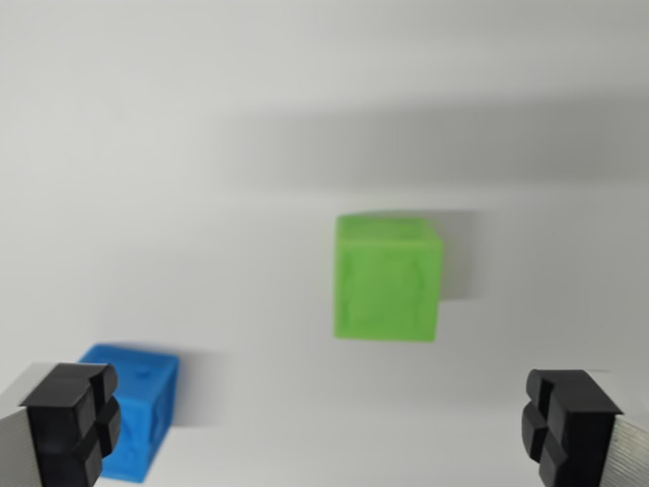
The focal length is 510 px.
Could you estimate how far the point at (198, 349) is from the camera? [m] approximately 0.327 meters
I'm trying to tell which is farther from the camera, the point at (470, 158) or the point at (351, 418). the point at (351, 418)
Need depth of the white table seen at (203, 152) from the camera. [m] approximately 0.293 meters
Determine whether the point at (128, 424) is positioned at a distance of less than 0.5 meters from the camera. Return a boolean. true
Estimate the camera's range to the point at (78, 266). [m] approximately 0.312 meters
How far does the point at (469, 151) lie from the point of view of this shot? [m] approximately 0.291 meters
